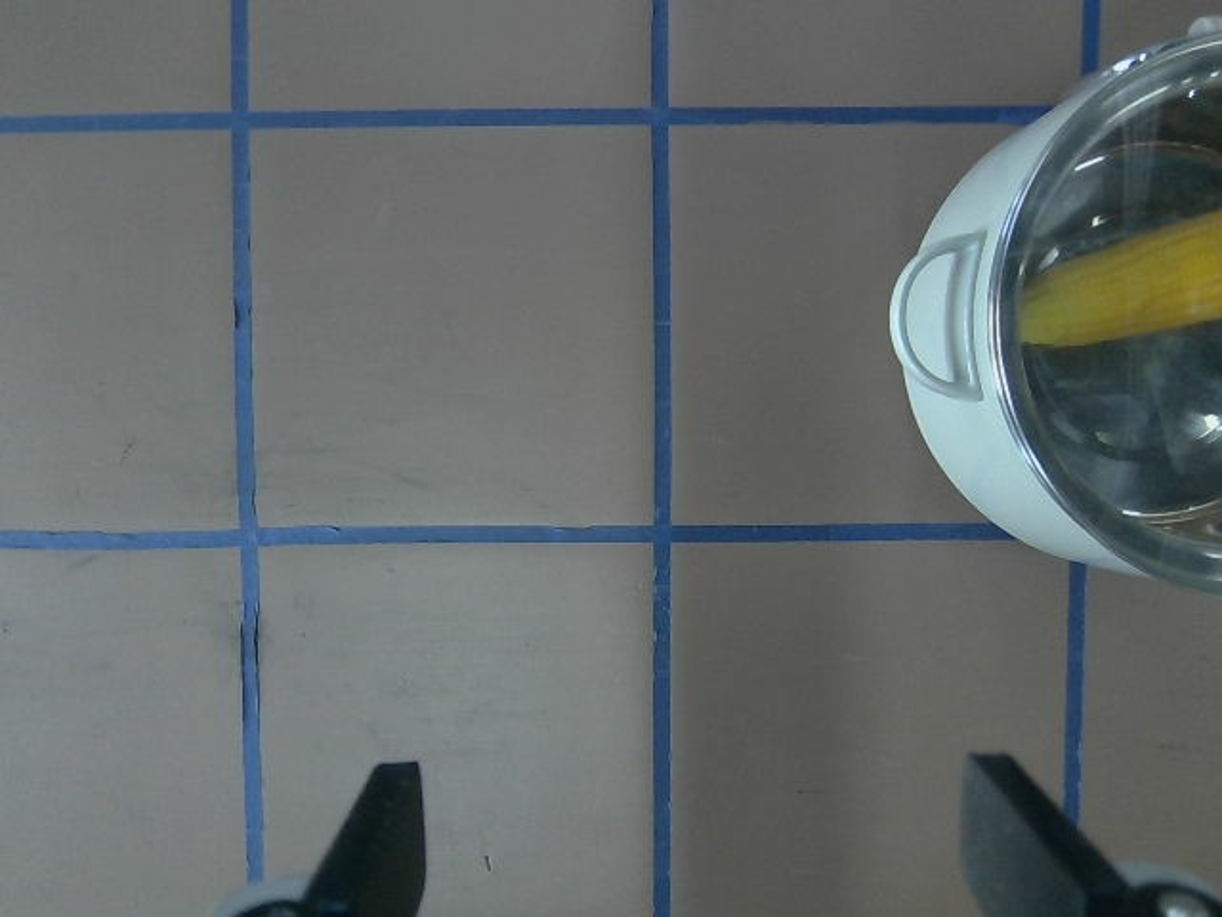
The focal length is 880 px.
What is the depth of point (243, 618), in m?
0.51
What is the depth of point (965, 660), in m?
0.51
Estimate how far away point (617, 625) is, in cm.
51.3
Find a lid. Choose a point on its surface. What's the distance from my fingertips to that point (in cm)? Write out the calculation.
Where the fingertips would meet: at (684, 778), depth ≈ 16.0 cm
Lid: at (1110, 268), depth ≈ 42.2 cm
Forward = object depth - fingertip depth = 42.2 - 16.0 = 26.2 cm
Right of the fingertips ≈ 22.3 cm
Down from the fingertips ≈ -14.9 cm
Distance = sqrt(forward^2 + right^2 + down^2) = sqrt(26.2^2 + 22.3^2 + (-14.9)^2) = 37.5 cm
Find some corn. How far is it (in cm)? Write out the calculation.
Pixel: (1156, 281)
Edge pixels: (1114, 244), (1135, 336)
Apparent size = sqrt((1135 - 1114)^2 + (336 - 244)^2) = 94 px
Actual size ≈ 4.5 cm
Distance = focal length * actual size / apparent size = 880 * 4.5 / 94 = 42.1 cm
